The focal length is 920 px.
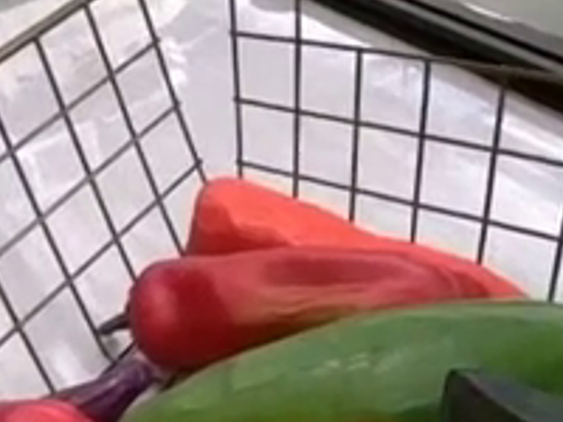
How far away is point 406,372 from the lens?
293mm

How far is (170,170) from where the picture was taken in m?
0.458

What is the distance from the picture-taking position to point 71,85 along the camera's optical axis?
0.543 m

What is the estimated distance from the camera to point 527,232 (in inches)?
14.14

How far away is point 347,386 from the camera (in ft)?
0.948

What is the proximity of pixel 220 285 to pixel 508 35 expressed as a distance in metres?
0.245

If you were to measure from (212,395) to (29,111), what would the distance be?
0.948 ft

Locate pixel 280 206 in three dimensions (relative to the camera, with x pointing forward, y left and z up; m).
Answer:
(0.379, 0.003, 0.001)

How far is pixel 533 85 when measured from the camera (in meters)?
0.493

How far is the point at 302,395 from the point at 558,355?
8.2 cm

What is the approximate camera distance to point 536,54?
491 mm

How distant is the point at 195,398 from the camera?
293 millimetres

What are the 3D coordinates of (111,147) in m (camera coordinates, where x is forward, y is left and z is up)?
(0.480, 0.091, 0.034)

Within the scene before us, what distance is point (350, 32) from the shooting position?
0.560 metres

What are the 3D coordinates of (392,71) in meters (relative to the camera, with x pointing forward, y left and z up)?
(0.519, -0.055, 0.074)

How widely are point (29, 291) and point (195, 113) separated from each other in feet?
0.513
